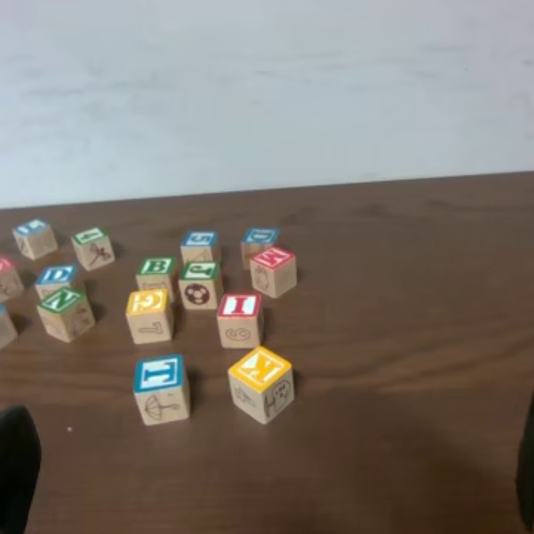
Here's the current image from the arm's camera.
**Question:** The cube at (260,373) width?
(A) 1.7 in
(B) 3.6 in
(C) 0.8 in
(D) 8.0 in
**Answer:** A

